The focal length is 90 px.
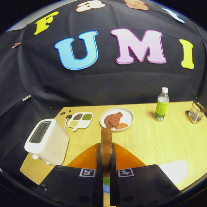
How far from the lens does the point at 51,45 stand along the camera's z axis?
1.647 feet

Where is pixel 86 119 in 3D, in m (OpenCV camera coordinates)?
(-0.104, 0.115, 0.574)

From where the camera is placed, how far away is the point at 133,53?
1.600 ft

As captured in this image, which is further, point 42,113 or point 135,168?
point 42,113

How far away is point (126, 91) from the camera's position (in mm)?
655

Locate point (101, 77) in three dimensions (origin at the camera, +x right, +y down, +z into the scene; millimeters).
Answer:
(-12, -204, 623)

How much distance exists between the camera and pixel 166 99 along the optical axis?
372 mm

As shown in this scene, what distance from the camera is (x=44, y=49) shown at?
1.713 feet

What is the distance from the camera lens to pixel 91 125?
21.17 inches

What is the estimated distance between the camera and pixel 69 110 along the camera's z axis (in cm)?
74.8

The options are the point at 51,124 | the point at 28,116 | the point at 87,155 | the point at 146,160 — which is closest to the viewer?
the point at 87,155

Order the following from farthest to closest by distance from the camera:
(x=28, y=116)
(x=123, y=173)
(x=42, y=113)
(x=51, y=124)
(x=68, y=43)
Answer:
1. (x=42, y=113)
2. (x=28, y=116)
3. (x=68, y=43)
4. (x=51, y=124)
5. (x=123, y=173)

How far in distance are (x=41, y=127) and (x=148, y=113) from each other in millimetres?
595

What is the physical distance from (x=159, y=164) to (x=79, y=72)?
75.4cm

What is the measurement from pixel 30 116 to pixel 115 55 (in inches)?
38.02

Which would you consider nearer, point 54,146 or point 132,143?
point 54,146

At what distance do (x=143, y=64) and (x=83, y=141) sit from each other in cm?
62.7

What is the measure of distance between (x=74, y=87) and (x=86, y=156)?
678 millimetres

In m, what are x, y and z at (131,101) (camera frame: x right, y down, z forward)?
(0.216, -0.017, 0.697)

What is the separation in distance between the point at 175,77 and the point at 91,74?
2.033ft

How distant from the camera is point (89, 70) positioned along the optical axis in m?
0.604

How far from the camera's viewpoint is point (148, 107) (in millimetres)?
590

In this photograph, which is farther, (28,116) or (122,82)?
(28,116)
